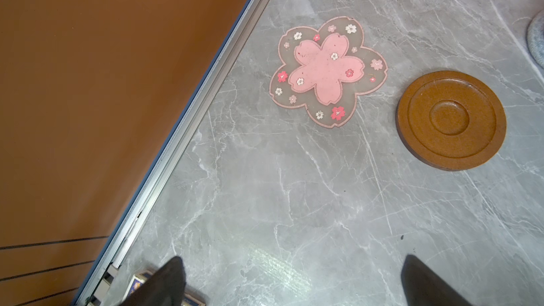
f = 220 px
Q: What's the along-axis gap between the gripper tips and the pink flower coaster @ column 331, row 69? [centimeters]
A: 24.7
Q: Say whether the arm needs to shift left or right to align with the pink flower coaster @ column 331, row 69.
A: right
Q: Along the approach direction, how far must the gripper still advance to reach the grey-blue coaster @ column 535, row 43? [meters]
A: 0.216
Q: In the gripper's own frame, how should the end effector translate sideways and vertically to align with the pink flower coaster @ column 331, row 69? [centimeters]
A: right: 5.5; up: 3.4
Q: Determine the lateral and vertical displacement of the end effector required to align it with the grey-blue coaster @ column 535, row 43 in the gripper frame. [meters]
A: right: 0.286; up: 0.066
